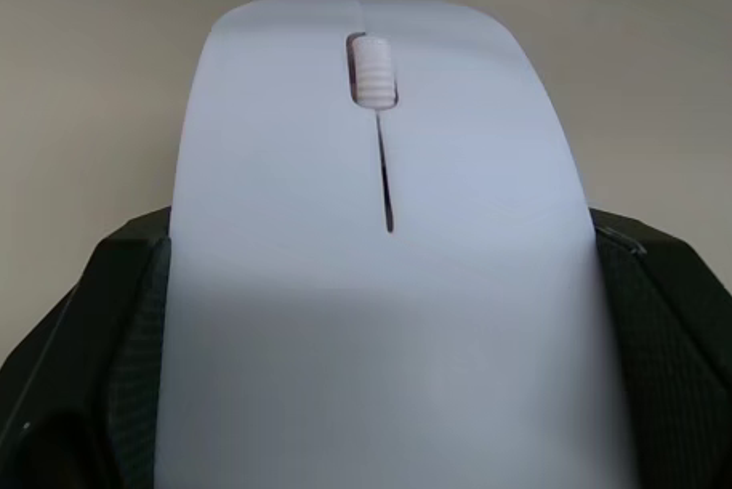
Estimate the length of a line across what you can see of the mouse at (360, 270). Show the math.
Physical span ≈ 5.3 cm
Opposite edges: (170, 270), (598, 270)
Span in the image = 598 − 170 = 428 px
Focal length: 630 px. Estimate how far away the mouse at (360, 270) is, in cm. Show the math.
Depth = focal length × physical span ÷ span in the image = 630 × 5.3 ÷ 428 = 7.8 cm
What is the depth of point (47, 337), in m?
0.065
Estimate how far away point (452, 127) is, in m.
0.088
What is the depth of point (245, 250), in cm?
7.7
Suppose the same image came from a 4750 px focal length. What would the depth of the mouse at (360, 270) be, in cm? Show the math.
Depth = focal length × physical span ÷ span in the image = 4750 × 5.3 ÷ 428 = 58.8 cm
